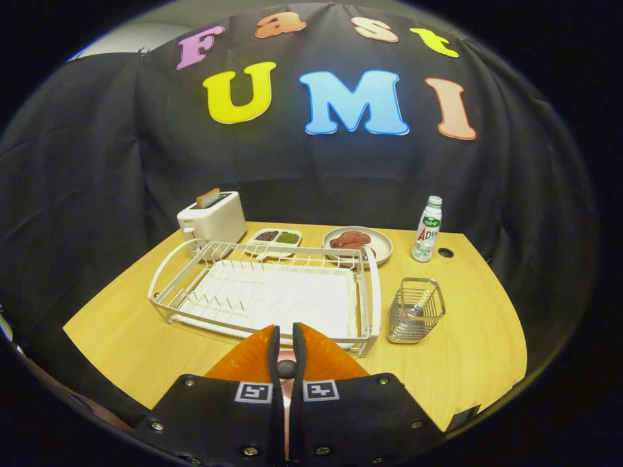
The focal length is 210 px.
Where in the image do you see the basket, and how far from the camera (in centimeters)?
(417, 310), 36.5 centimeters

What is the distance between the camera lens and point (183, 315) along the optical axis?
1.032 ft

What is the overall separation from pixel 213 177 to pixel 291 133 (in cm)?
38.0

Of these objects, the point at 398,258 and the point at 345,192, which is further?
the point at 345,192

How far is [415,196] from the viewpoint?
2.288 feet

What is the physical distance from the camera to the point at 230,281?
487 mm

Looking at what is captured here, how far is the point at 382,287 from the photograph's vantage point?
1.505 ft

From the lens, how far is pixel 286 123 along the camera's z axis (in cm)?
65.8

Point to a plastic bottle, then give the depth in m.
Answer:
(427, 229), 0.499 m

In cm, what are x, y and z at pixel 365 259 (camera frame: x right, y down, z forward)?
(12.1, 6.4, 45.9)

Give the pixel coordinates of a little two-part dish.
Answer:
(275, 237)

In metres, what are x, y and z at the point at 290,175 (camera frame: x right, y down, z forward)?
(-0.073, -0.245, 0.752)

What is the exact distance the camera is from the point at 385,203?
73.6 cm

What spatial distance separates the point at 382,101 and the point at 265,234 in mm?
676

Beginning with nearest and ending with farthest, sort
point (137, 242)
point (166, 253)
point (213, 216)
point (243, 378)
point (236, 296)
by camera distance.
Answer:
point (243, 378), point (236, 296), point (213, 216), point (166, 253), point (137, 242)

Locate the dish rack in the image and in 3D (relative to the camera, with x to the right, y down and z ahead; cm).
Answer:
[263, 292], at (-10.4, 15.1, 44.7)

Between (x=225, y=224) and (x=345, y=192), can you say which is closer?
(x=225, y=224)

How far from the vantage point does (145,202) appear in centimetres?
81.7

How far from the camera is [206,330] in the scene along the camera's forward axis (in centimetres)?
33.2

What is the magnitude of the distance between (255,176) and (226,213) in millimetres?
249

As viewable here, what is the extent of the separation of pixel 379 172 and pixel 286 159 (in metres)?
0.335
